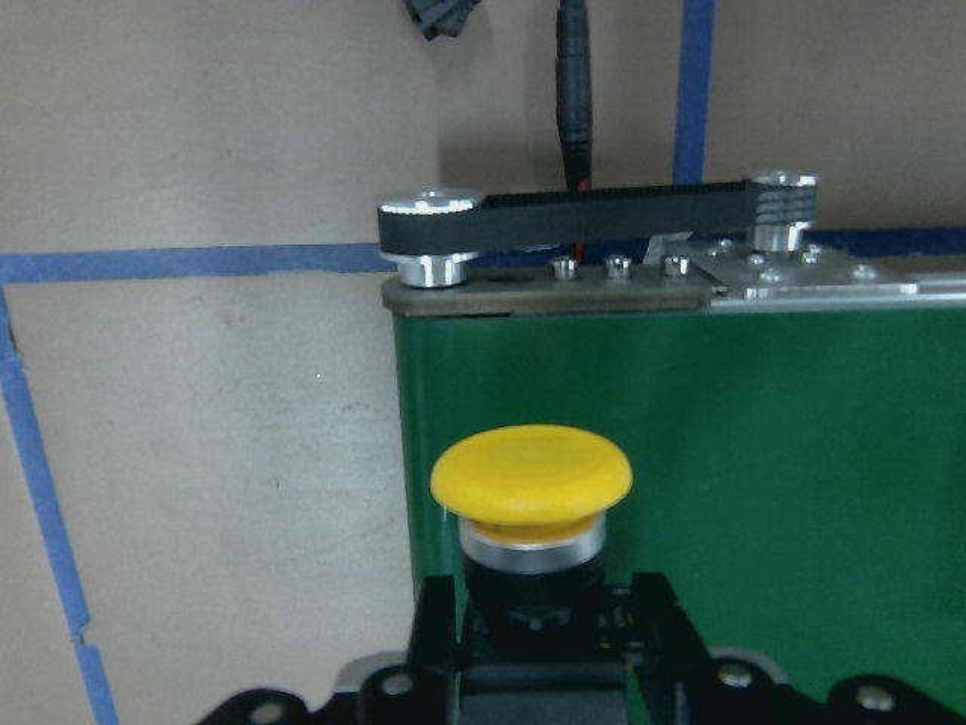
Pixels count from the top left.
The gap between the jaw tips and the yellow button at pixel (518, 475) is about 43 mm.
